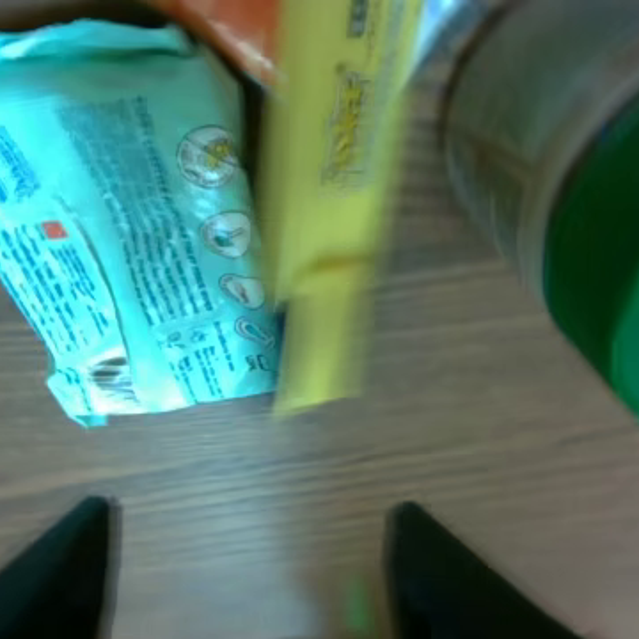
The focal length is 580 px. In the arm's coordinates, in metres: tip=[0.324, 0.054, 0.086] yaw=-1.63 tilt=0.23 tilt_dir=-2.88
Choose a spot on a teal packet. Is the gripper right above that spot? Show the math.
Teal packet: pixel (66, 123)
Spot straight below the gripper: (237, 286)
Offset right in the image ≈ -0.036 m
Offset up in the image ≈ 0.044 m
Image right, in the arm's axes = (cos(yaw), sin(yaw)) = (cos(-1.63), sin(-1.63)) = (-0.059, -0.998)
Image up, in the arm's axes = (-sin(yaw), cos(yaw)) = (0.998, -0.059)
Move = offset right × image right + offset up × image up = -0.036 × (-0.059, -0.998) + 0.044 × (0.998, -0.059) = (0.046, 0.033) m
New position = tip + move = (0.324, 0.054) + (0.046, 0.033) = (0.370, 0.087) m
Distance to move = √(0.046² + 0.033²) = 0.057 m
Lined up (within 0.02 m)? 0.057 ≥ 0.02, so no
